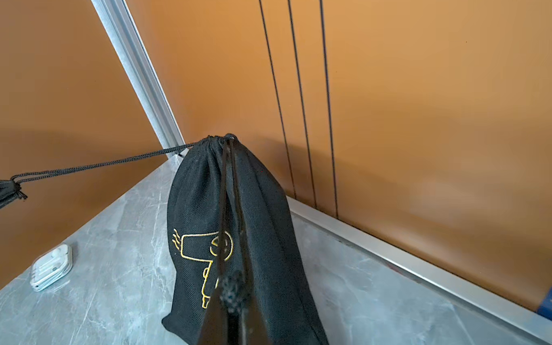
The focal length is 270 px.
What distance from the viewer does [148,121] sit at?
575mm

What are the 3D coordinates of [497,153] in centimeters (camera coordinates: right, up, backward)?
(17.3, 1.6, -24.7)

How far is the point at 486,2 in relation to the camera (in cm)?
19.1

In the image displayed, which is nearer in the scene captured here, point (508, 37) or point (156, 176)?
point (508, 37)

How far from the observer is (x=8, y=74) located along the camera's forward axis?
1.195ft

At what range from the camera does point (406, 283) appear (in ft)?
1.080

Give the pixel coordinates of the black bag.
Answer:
[257,230]

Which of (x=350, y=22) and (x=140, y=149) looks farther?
(x=140, y=149)

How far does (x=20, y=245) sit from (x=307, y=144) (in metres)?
0.534

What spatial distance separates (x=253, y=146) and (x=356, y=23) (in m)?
0.253

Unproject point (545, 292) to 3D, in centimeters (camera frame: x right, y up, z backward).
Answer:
(24.1, -9.9, -30.1)

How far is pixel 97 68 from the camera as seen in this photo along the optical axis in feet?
1.517

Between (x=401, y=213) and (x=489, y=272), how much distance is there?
9.0cm

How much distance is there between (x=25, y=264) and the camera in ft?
1.479

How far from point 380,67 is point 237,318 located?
0.240m

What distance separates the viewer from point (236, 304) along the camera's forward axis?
8.3cm

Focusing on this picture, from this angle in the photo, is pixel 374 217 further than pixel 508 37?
Yes

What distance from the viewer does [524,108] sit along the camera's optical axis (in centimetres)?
21.8
